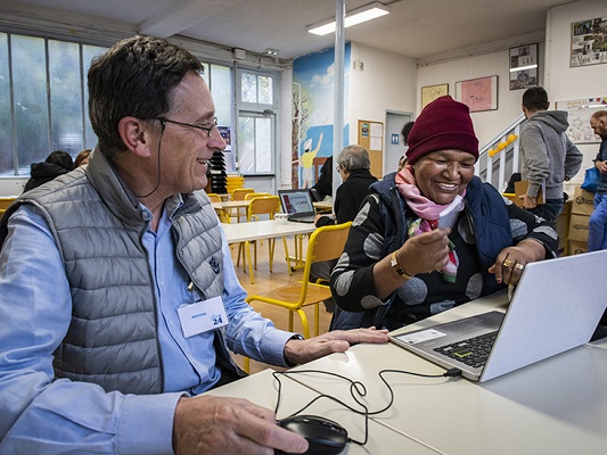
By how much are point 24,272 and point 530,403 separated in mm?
897

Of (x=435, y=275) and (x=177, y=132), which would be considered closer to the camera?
(x=177, y=132)

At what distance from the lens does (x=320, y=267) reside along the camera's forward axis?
342 cm

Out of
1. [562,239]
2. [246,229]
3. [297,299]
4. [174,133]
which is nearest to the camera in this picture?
[174,133]

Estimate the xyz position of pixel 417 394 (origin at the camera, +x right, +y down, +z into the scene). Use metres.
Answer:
(0.21, 0.31, 0.82)

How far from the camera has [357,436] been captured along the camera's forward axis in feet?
2.27

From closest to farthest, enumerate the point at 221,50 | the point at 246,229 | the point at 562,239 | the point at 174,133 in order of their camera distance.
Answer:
the point at 174,133 < the point at 246,229 < the point at 562,239 < the point at 221,50

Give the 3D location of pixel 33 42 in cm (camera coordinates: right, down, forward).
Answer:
(-364, -250, 617)

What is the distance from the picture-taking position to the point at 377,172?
8.07 meters

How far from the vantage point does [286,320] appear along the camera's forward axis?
341 cm

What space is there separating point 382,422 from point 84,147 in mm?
7043

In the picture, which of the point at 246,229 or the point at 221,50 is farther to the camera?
the point at 221,50

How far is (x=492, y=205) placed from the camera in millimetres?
1471

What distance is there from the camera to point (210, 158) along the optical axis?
111cm

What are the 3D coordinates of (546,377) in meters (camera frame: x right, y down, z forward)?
(0.48, 0.30, 0.88)

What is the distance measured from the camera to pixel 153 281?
0.95 metres

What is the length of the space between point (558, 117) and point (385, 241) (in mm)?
2896

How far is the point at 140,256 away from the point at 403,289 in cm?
77

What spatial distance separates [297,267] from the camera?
514 cm

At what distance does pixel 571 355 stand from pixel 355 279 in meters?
0.55

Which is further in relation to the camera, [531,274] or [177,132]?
[177,132]

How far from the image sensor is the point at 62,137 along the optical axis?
6.47m

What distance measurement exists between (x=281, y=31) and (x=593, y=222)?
5197 mm
